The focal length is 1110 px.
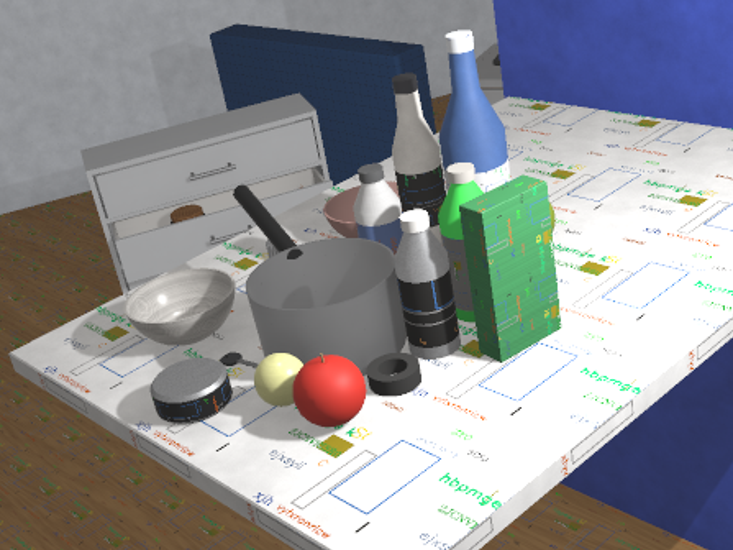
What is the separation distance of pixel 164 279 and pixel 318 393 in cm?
38.3

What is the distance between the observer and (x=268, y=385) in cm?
114.3

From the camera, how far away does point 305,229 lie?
1.578 meters

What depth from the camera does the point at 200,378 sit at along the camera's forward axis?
1.186 m

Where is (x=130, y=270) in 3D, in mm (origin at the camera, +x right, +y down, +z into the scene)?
(-552, -11, 2583)

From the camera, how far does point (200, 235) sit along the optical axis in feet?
8.536

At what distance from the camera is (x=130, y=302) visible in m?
1.347

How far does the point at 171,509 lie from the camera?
2.439 metres

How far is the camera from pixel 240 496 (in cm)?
105.0

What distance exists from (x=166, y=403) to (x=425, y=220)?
1.092 ft

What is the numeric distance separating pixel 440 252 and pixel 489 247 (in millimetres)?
68

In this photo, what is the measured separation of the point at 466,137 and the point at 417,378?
0.282 meters

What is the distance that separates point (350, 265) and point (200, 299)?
21.1 centimetres

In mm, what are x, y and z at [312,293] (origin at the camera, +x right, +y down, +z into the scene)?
(-65, 22, 1327)

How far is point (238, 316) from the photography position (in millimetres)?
1376

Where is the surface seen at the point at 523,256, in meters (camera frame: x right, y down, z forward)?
(0.163, -0.019, 1.152)

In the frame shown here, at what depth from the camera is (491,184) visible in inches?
49.92
